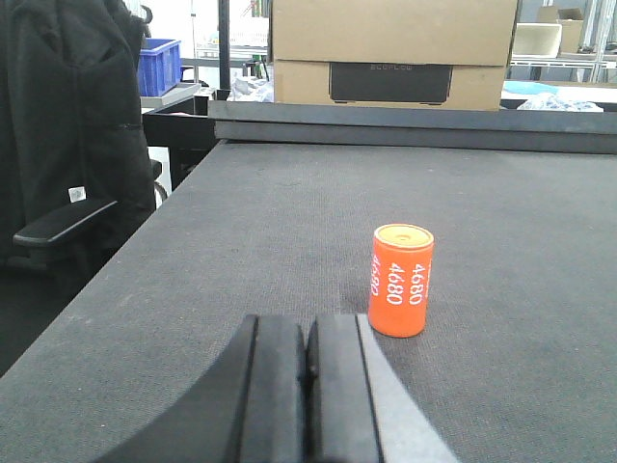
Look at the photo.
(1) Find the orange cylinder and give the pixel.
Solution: (400, 279)
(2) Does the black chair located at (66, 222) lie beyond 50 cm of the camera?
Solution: Yes.
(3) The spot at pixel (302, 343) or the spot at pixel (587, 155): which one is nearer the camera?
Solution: Should be the spot at pixel (302, 343).
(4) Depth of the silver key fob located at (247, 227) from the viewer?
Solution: The camera can't see the silver key fob from here.
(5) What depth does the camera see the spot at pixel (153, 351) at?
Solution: It's about 35.1 cm away.
